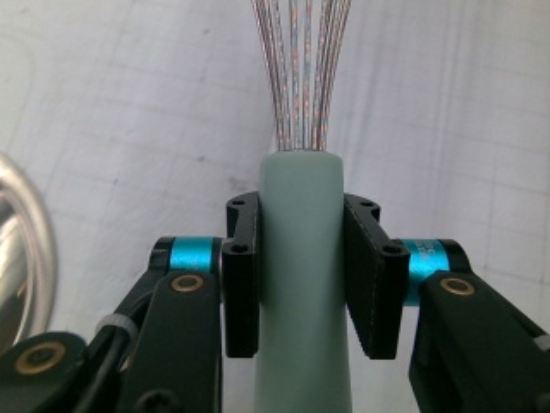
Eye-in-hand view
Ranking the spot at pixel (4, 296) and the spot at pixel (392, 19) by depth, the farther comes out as the spot at pixel (392, 19).
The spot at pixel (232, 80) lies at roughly 181mm from the camera.
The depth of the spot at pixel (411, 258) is 74mm.
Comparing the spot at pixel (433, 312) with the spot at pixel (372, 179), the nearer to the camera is the spot at pixel (433, 312).
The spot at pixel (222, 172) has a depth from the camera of 170mm.
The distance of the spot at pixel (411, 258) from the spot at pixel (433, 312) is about 13mm.
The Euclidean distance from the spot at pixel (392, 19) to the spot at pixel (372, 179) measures 86mm.
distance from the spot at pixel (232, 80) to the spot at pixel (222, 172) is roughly 48mm
